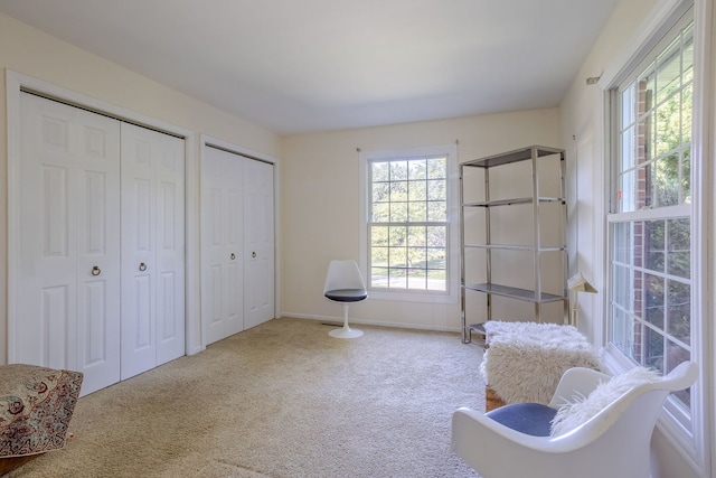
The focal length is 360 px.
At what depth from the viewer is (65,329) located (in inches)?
97.8

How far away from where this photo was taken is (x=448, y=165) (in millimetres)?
4168

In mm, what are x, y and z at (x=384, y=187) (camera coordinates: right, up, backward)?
(330, 645, -4520)

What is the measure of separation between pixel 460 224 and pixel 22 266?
367 centimetres

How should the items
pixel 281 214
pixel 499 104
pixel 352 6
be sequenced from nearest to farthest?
pixel 352 6, pixel 499 104, pixel 281 214

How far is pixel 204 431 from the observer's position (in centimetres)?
213

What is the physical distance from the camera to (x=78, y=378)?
2.05m

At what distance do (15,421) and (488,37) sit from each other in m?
3.38

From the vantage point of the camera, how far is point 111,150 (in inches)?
109

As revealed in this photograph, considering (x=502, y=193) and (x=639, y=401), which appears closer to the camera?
(x=639, y=401)

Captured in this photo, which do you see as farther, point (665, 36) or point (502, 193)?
point (502, 193)

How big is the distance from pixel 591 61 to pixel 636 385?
2422 mm

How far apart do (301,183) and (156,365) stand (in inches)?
106

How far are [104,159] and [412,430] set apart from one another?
2.89 metres

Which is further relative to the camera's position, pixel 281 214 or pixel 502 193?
pixel 281 214

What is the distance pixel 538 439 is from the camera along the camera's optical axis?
1101 mm

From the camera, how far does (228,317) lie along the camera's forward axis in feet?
13.3

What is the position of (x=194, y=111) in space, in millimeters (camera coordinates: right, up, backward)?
(-1589, 1237, -3496)

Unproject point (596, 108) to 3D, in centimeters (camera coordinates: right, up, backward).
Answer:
(154, 84, -232)

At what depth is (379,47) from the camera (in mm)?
2525

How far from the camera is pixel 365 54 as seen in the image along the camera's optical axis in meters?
2.62

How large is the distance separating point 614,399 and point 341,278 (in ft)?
11.4

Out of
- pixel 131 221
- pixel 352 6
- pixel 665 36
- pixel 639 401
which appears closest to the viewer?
pixel 639 401
